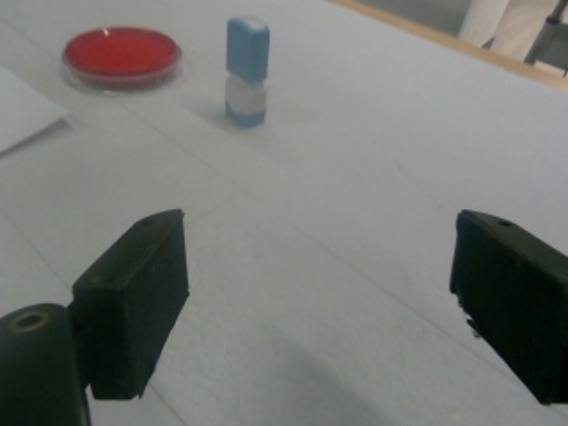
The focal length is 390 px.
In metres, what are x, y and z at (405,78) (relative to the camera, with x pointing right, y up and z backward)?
(0.102, 0.113, -0.323)

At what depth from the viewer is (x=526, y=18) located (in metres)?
2.513

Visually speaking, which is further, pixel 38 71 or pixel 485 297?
pixel 38 71

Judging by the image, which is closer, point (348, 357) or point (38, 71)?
point (348, 357)

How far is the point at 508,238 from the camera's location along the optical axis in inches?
3.15

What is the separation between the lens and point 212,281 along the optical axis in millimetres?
164

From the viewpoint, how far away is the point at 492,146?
10.42 inches

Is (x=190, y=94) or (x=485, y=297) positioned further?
(x=190, y=94)

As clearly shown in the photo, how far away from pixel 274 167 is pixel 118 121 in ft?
0.336

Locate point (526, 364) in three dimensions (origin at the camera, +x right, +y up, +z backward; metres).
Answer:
(0.047, -0.029, -0.073)

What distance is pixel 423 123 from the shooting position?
27.5 centimetres

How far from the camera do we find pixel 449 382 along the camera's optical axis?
145 mm

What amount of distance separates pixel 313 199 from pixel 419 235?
58 millimetres

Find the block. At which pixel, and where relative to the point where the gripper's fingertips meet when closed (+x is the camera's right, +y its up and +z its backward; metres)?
(245, 71), offset (-0.031, 0.088, -0.109)

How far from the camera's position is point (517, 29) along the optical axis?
234.3 centimetres

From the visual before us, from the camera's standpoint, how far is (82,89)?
258 millimetres

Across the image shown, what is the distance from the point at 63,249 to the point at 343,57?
27.3cm

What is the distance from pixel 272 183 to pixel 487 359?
0.424 feet
